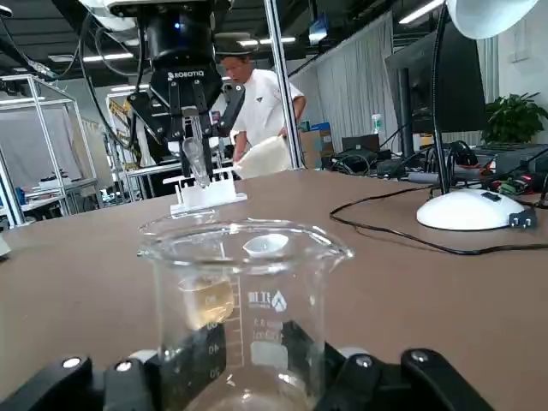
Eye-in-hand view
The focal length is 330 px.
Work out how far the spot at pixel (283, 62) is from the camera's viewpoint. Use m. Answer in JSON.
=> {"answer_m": 1.445}
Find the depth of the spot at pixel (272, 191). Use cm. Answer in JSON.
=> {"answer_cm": 102.5}
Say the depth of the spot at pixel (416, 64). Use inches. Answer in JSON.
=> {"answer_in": 44.2}
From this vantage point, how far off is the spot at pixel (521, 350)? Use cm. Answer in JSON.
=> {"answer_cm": 21.8}
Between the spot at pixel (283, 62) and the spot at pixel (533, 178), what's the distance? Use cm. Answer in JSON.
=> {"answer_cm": 112.2}
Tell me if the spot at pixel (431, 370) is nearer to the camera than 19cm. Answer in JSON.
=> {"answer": true}
